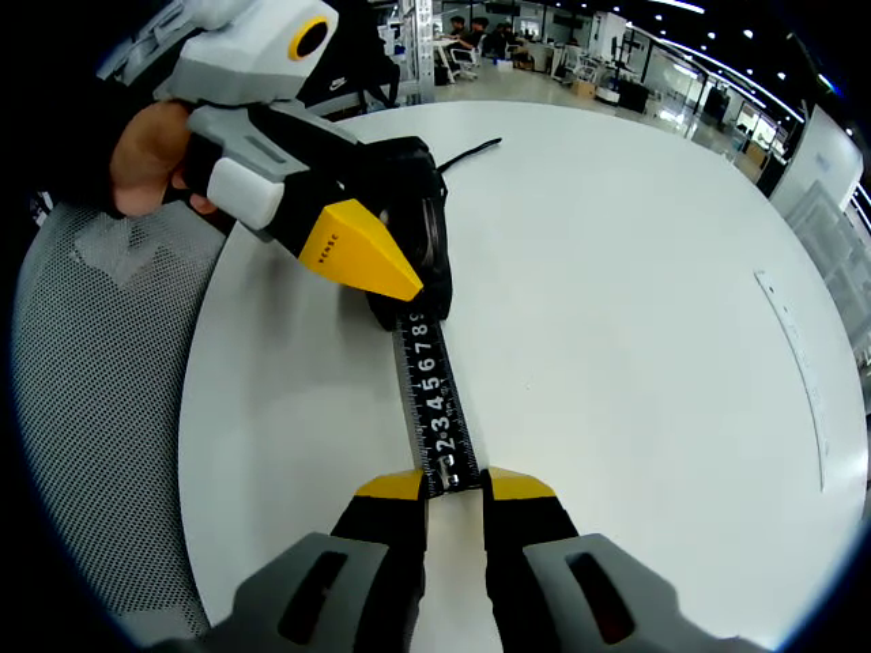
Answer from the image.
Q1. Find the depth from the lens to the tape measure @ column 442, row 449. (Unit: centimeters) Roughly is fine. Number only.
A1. 12

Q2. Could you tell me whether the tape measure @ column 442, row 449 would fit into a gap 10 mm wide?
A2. no

